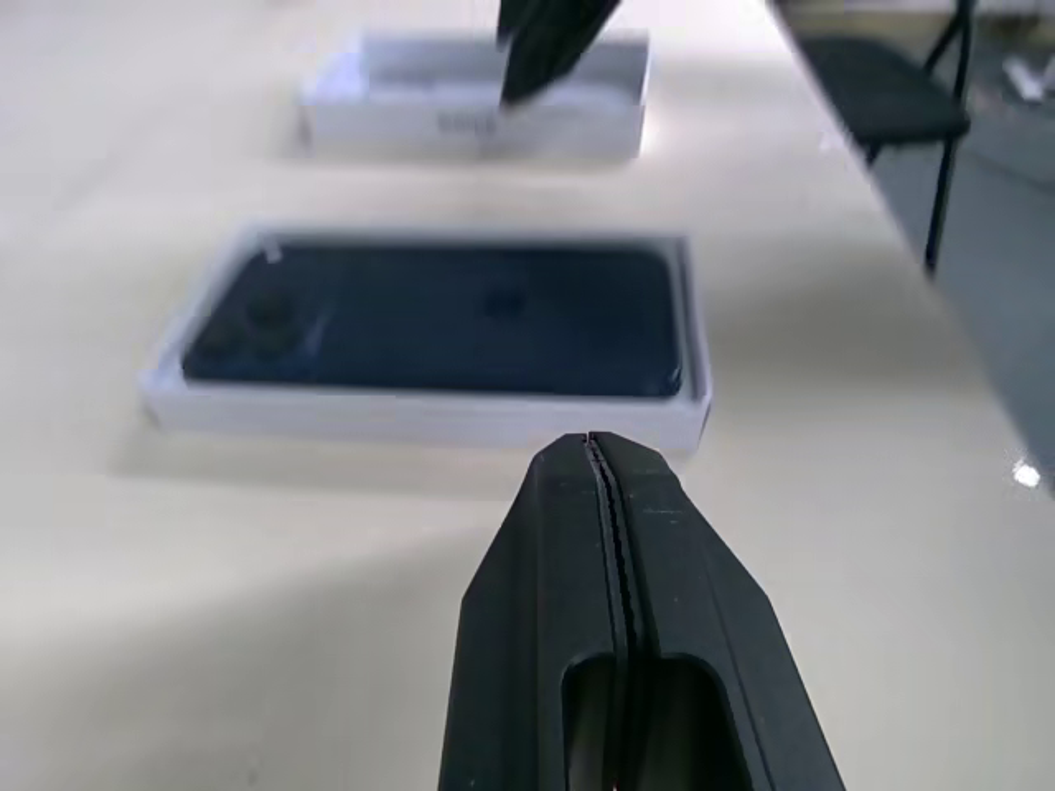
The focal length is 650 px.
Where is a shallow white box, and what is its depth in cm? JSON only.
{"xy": [427, 412], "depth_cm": 18.7}
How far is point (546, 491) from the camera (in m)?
0.075
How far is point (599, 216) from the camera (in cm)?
26.5
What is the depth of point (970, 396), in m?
0.202
